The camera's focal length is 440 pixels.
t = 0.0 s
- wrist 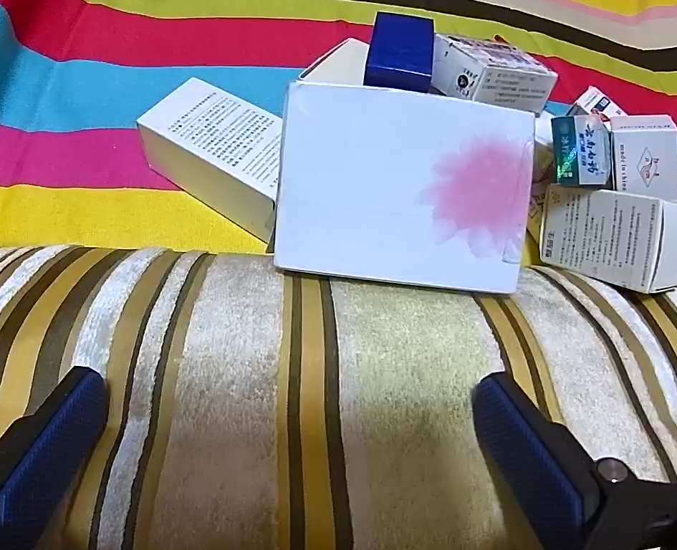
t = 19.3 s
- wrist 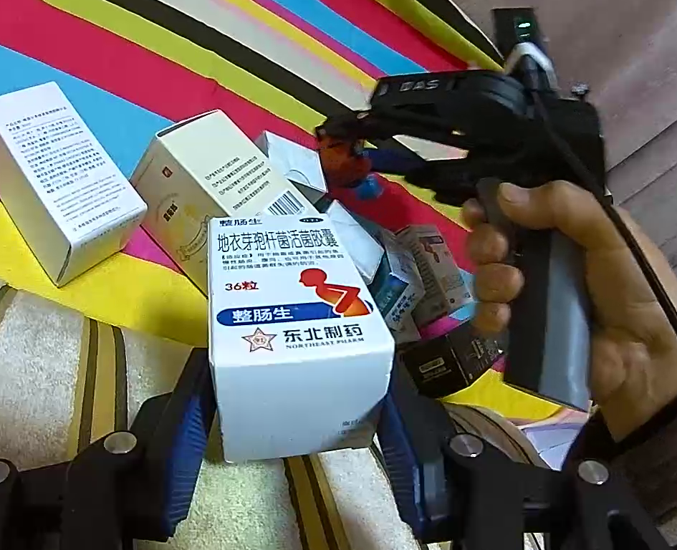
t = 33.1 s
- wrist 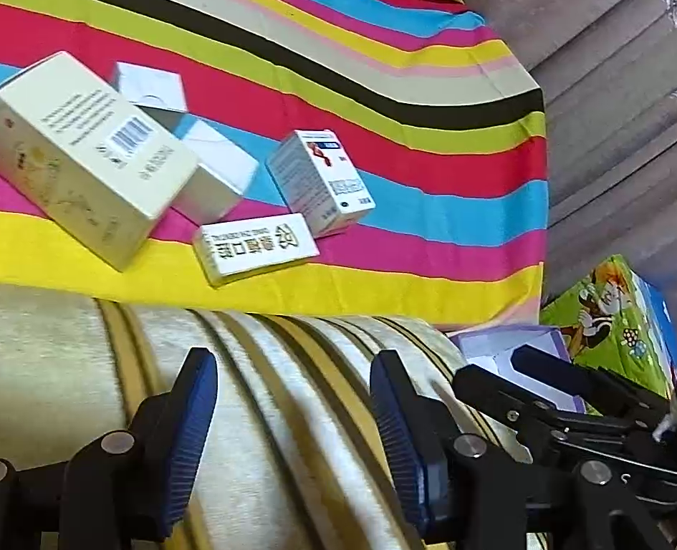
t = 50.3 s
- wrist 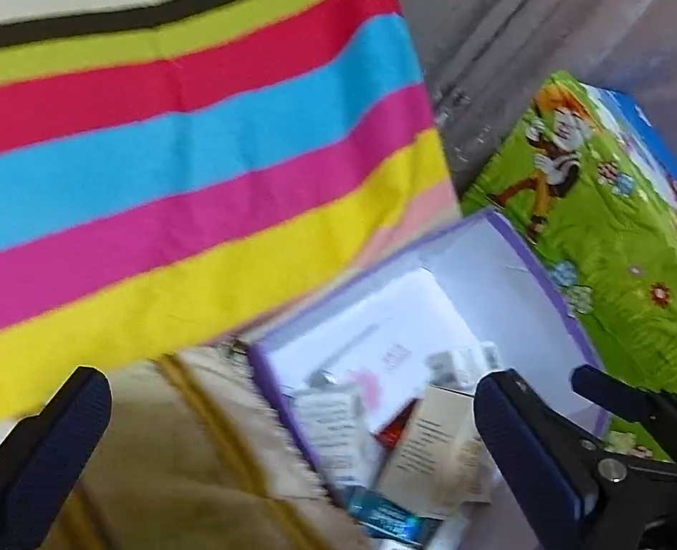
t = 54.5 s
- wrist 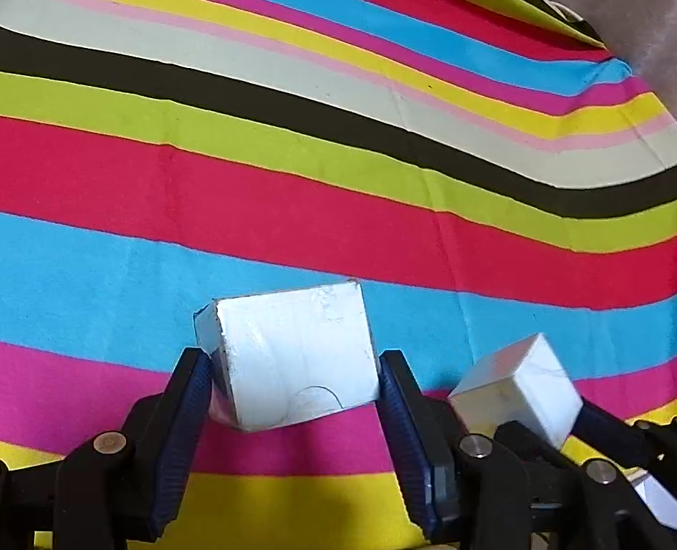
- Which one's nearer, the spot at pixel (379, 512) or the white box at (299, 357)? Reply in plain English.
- Between the spot at pixel (379, 512) and the white box at (299, 357), the one more in the foreground is the white box at (299, 357).
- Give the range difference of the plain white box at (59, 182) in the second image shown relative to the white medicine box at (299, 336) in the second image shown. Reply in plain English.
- How much farther the plain white box at (59, 182) in the second image shown is than the white medicine box at (299, 336) in the second image shown from the camera: 45 mm.
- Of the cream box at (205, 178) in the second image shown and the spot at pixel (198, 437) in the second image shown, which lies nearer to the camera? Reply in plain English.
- Looking at the cream box at (205, 178) in the second image shown and the spot at pixel (198, 437) in the second image shown, what sits nearer the lens is the spot at pixel (198, 437) in the second image shown.
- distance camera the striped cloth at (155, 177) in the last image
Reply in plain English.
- The depth of the striped cloth at (155, 177) in the last image is 219 mm.
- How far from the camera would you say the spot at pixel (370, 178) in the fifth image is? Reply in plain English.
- The spot at pixel (370, 178) in the fifth image sits 300 mm from the camera.
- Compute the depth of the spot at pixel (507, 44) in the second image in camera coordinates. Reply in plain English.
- As far as I can tell, the spot at pixel (507, 44) in the second image is 205 mm from the camera.
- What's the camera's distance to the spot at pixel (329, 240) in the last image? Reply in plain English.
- The z-distance from the camera to the spot at pixel (329, 240) in the last image is 253 mm.
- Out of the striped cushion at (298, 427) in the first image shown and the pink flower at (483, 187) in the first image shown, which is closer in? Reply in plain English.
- Between the striped cushion at (298, 427) in the first image shown and the pink flower at (483, 187) in the first image shown, the lens is nearest to the striped cushion.
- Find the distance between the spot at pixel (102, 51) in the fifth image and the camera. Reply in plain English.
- The spot at pixel (102, 51) in the fifth image has a depth from the camera of 247 mm.
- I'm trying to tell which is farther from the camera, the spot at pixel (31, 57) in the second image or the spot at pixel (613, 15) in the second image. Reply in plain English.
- Comparing the spot at pixel (613, 15) in the second image and the spot at pixel (31, 57) in the second image, the more distant object is the spot at pixel (613, 15) in the second image.
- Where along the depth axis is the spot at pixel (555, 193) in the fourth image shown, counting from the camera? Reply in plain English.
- From where the picture was taken, the spot at pixel (555, 193) in the fourth image shown is about 615 mm away.
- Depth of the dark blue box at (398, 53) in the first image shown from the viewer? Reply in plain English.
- The picture puts the dark blue box at (398, 53) in the first image shown at a depth of 167 mm.
